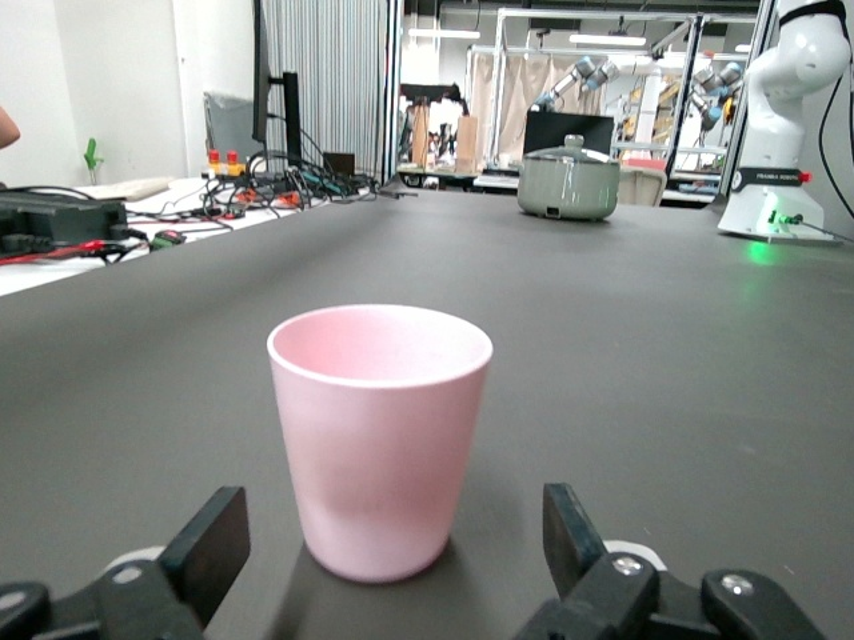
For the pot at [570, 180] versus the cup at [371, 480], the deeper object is the pot.
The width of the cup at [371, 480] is 63 millimeters.
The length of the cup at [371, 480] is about 103 millimeters.
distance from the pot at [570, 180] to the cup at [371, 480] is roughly 1159 millimeters
